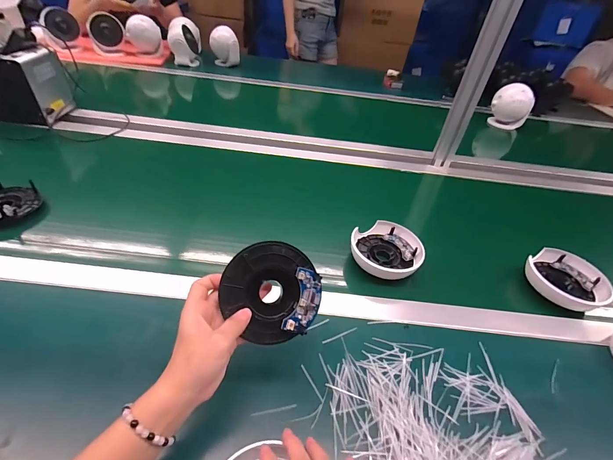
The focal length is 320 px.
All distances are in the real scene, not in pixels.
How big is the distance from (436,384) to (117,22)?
5.137ft

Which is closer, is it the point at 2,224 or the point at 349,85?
the point at 2,224

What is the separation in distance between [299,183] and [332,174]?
4.55 inches

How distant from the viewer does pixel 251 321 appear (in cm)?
31.7

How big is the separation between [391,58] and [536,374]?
2.554 m

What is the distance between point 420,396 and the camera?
37.4 centimetres

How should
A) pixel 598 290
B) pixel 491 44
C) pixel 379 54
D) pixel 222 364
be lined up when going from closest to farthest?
pixel 222 364 < pixel 598 290 < pixel 491 44 < pixel 379 54

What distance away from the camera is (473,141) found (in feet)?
3.942

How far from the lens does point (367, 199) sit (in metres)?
1.065

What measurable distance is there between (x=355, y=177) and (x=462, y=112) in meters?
0.397

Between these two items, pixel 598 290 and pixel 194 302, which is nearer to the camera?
pixel 194 302

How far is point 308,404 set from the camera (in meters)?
0.356

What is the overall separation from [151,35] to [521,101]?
1.383 m

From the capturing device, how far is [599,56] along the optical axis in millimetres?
1501

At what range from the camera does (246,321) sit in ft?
1.006

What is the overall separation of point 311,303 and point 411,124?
2465mm

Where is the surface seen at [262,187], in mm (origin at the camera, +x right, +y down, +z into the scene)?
(-152, -146, 1091)

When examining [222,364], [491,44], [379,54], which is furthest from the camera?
[379,54]

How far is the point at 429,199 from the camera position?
0.905 m

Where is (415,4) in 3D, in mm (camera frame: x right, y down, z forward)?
(759, -1575, 2217)

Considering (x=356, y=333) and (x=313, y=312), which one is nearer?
(x=313, y=312)

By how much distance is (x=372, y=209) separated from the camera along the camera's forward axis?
3.485 ft

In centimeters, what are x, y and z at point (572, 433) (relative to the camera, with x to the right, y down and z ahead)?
(30.1, 23.0, 35.9)
